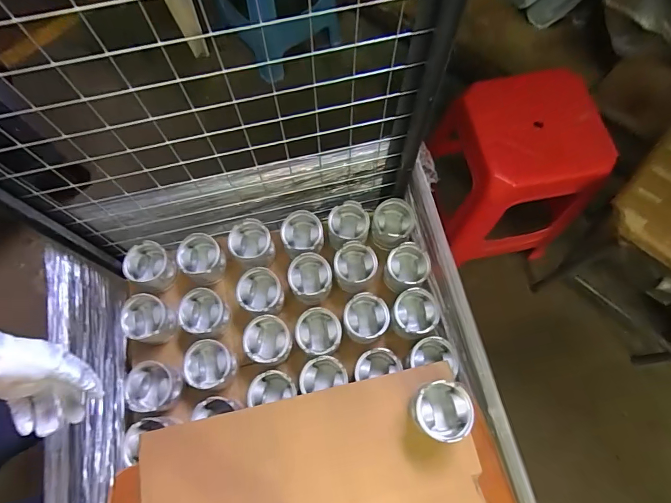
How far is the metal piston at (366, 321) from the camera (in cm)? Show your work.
Opposite edges: (365, 292), (365, 343)
True size ≈ 10.9 cm
Size in the image = 343 − 292 = 51 px
Focal length ≈ 390 px
Distance = focal length × true size / size in the image = 390 × 10.9 / 51 = 83.4 cm
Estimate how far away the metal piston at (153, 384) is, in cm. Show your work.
Opposite edges: (124, 386), (183, 386)
True size ≈ 11.7 cm
Size in the image = 183 − 124 = 59 px
Distance = focal length × true size / size in the image = 390 × 11.7 / 59 = 77.3 cm
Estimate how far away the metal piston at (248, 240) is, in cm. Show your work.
Opposite edges: (251, 218), (251, 267)
True size ≈ 10.9 cm
Size in the image = 267 − 218 = 49 px
Distance = focal length × true size / size in the image = 390 × 10.9 / 49 = 86.8 cm
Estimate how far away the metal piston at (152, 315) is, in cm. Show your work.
Opposite edges: (120, 320), (176, 320)
True size ≈ 11.8 cm
Size in the image = 176 − 120 = 56 px
Distance = focal length × true size / size in the image = 390 × 11.8 / 56 = 82.2 cm
